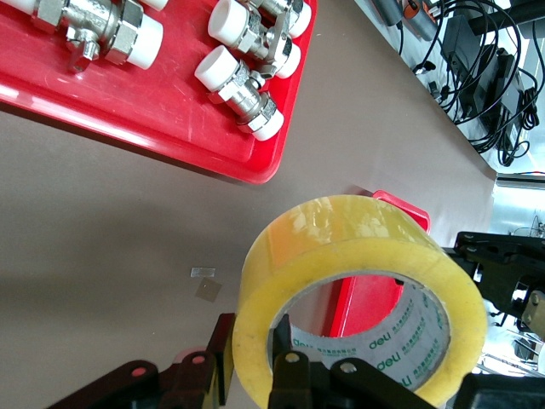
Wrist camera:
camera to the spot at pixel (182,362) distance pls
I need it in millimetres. 117
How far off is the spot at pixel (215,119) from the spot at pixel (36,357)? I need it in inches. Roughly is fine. 11
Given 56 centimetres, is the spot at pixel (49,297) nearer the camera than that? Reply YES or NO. YES.
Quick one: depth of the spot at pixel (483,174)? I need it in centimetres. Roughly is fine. 105
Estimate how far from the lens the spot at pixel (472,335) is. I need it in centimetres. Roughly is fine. 14
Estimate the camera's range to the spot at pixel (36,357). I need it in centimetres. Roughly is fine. 29
